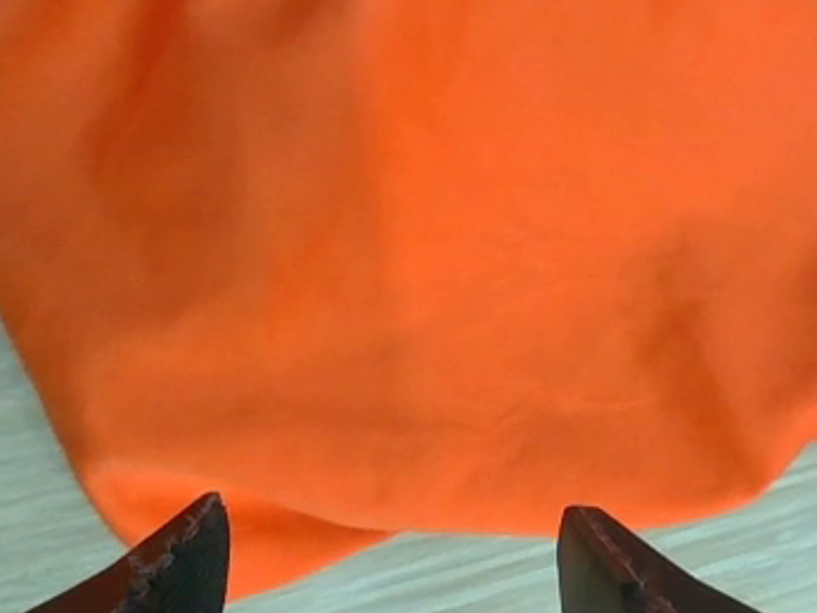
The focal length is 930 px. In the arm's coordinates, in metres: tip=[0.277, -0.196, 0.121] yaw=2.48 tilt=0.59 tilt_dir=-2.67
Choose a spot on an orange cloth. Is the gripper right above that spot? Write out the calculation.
Orange cloth: pixel (401, 181)
Going straight down, the gripper lands at: (300, 356)
Error right in the image ≈ 0.026 m
Error up in the image ≈ 0.043 m
Image right, in the arm's axes = (cos(yaw), sin(yaw)) = (cos(2.48), sin(2.48)) = (-0.789, 0.614)
Image up, in the arm's axes = (-sin(yaw), cos(yaw)) = (-0.614, -0.789)
Move = error right · image right + error up · image up = 0.026 · (-0.789, 0.614) + 0.043 · (-0.614, -0.789) = (-0.047, -0.018) m
Target = tip + move = (0.277, -0.196) + (-0.047, -0.018) = (0.230, -0.214) m
Length of the move = √((-0.047)² + (-0.018)²) = 0.050 m
Lined up (within 0.02 m)? 0.050 ≥ 0.02, so no
